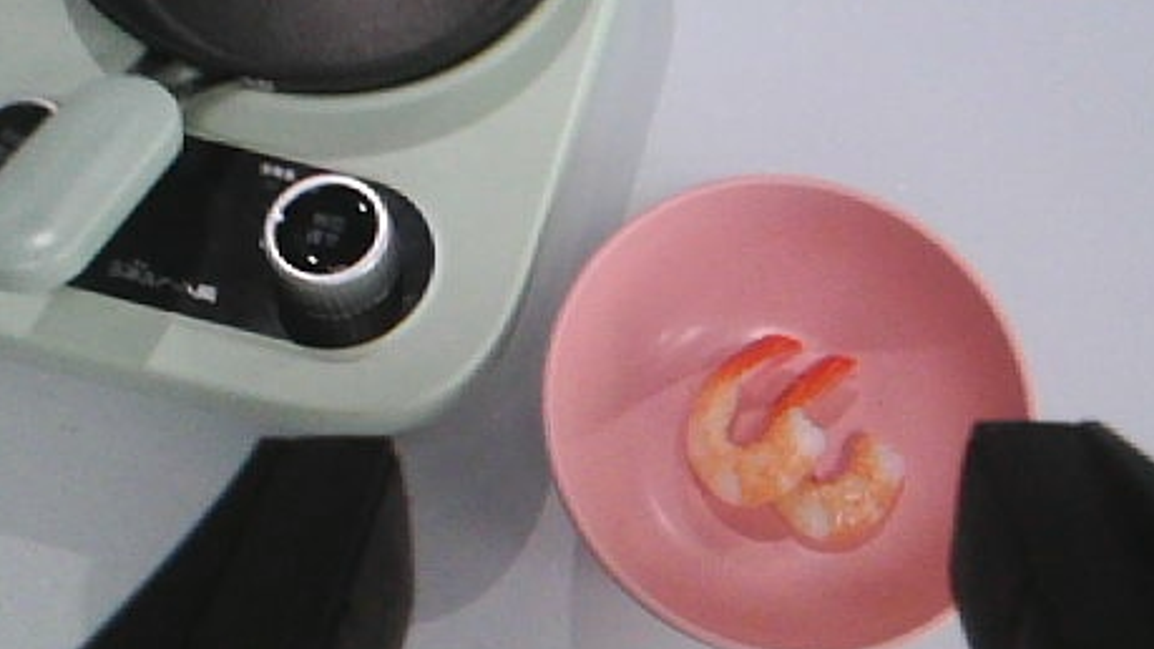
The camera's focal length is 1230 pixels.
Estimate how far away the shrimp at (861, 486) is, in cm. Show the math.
Actual size: about 3.8 cm
Endpoints: (801, 535), (901, 455)
Apparent size = sqrt((901 - 801)^2 + (535 - 455)^2) = 128 px
Distance = focal length * actual size / apparent size = 1230 * 3.8 / 128 = 36.5 cm
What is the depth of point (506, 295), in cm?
33.9
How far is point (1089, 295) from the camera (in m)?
0.421
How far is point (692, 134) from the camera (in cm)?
43.5
